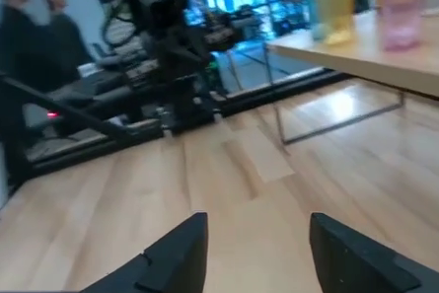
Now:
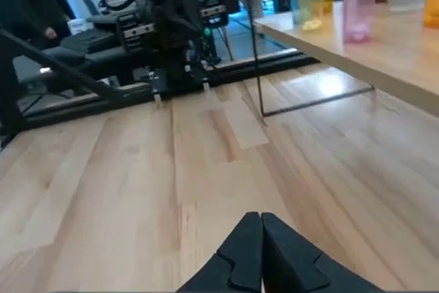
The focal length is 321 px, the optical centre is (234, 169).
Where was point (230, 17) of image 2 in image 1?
[236, 46]
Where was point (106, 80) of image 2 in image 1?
[114, 119]
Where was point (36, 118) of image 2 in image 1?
[43, 165]
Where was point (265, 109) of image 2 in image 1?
[286, 136]
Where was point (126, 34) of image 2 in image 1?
[132, 73]
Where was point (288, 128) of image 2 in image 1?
[314, 155]
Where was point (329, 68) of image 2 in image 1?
[347, 87]
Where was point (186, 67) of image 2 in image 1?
[196, 99]
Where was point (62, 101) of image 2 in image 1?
[70, 144]
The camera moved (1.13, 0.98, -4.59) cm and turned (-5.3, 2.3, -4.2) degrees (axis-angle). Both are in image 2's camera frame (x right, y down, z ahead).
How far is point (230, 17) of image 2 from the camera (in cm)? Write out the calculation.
Match in image 1: (236, 46)
Lens distortion: small
Without the rotation = (236, 46) rotated by (5.3, -2.3, 4.2) degrees = (233, 11)
Shift in y = 11 - 17 = -6 px, too small to triangulate
Estimated depth ≈ 53.9 cm
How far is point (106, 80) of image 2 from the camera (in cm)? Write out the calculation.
Match in image 1: (114, 119)
Lens distortion: small
Without the rotation = (114, 119) rotated by (5.3, -2.3, 4.2) degrees = (102, 77)
Shift in x = 102 - 106 = -4 px, too small to triangulate
Estimated depth ≈ 93.5 cm
